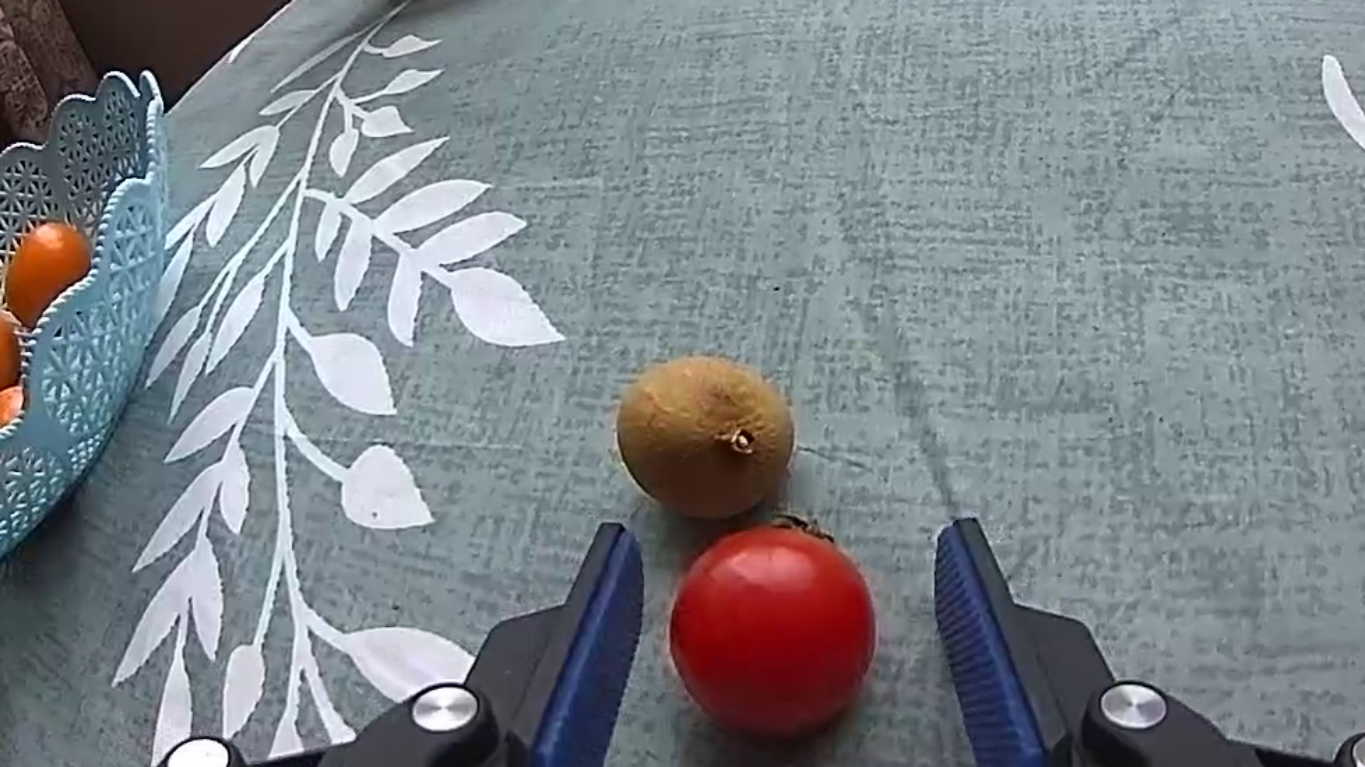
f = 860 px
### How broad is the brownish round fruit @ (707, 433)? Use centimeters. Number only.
3

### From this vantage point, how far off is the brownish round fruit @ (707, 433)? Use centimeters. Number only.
13

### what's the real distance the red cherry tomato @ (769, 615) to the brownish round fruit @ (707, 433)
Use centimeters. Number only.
3

